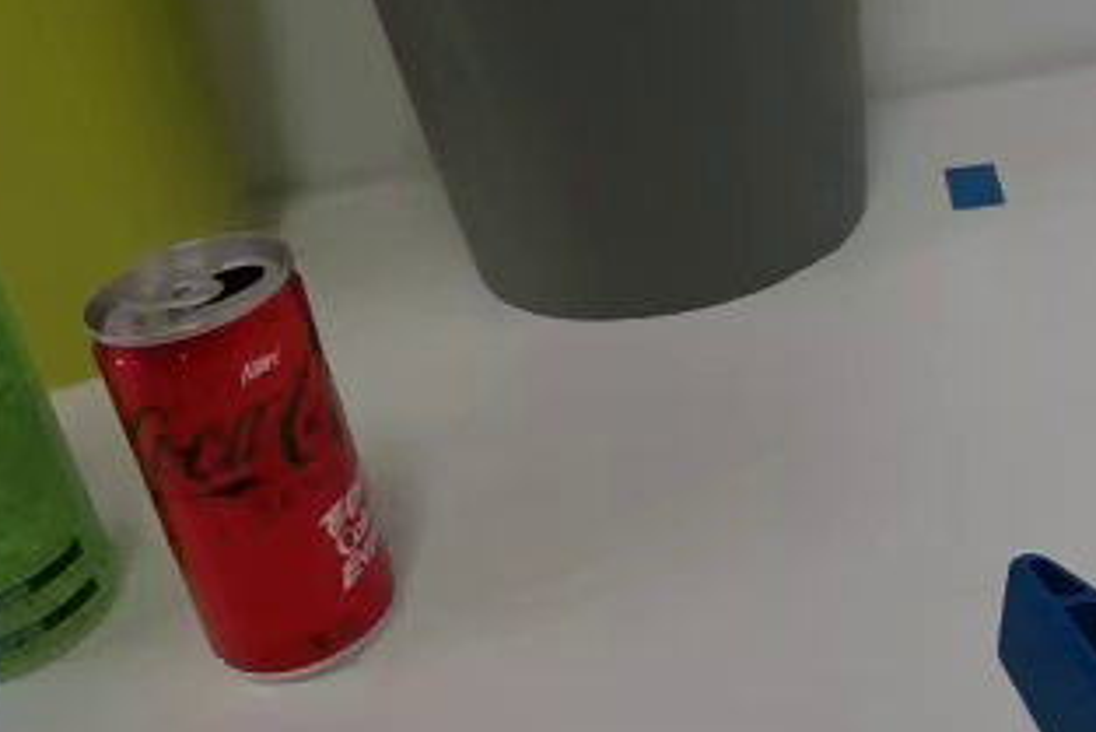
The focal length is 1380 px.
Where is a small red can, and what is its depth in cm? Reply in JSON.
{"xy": [225, 394], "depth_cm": 31.8}
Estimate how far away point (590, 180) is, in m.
0.464
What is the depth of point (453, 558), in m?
0.384
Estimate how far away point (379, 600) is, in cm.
35.7
